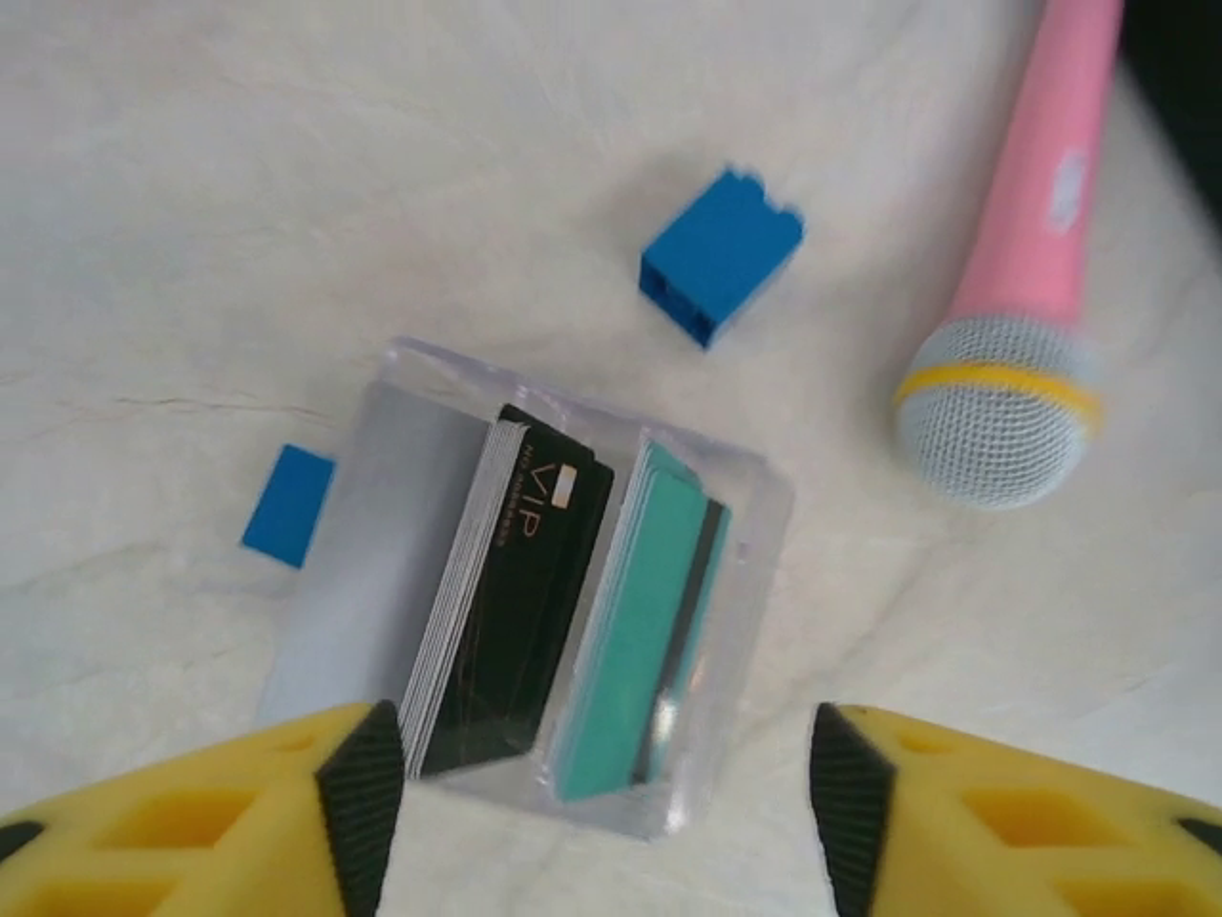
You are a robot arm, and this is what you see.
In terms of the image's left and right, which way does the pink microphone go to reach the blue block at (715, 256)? left
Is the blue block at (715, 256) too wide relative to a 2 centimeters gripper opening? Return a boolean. true
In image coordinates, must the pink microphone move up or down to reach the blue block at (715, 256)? up
